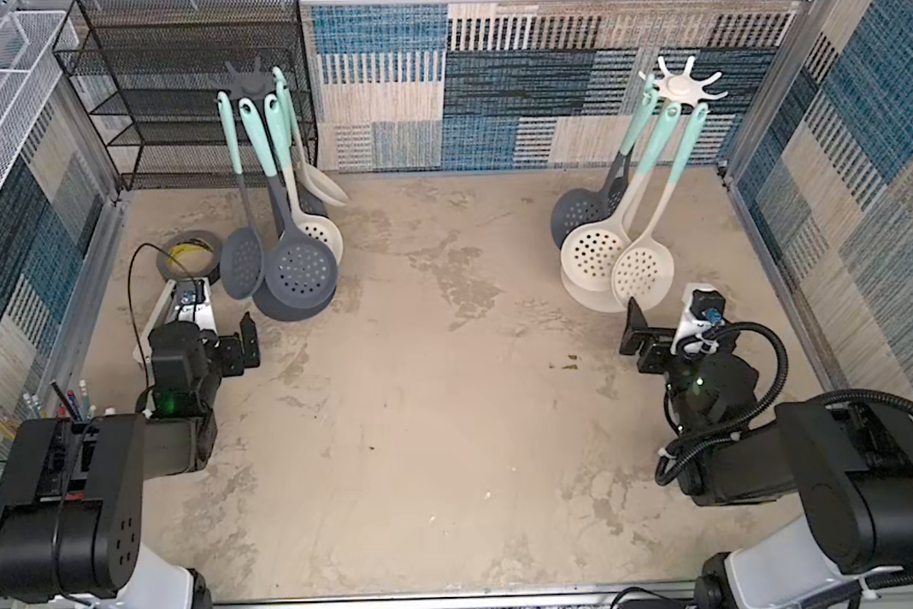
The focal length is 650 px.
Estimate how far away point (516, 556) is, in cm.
81.3
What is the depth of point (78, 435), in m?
0.524
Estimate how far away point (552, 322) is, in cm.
102.8
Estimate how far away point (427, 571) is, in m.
0.801
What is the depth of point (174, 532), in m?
0.835
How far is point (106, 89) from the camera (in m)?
1.100
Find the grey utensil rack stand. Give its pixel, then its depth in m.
(252, 85), 0.762 m
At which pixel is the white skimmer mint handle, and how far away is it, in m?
(324, 186), 1.065 m
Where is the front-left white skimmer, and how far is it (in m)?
(318, 234), 0.955 m
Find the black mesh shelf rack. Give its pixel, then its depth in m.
(150, 67), 1.082 m
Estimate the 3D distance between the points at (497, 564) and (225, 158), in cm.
60.4
